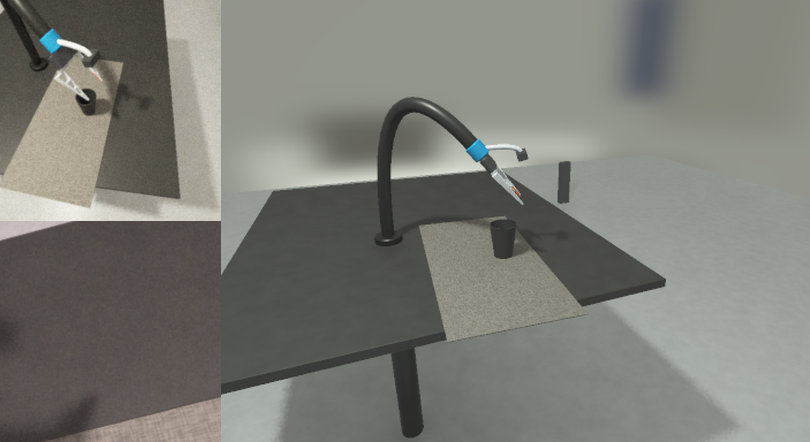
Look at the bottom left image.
[request] Guess how far the point at 40,388 is from the lens.
[reply] 314mm
[request] How far is the point at 26,389 from me, looking through this camera?
[reply] 314mm
[request] How far does the camera sit from the point at 67,342?
[reply] 339mm
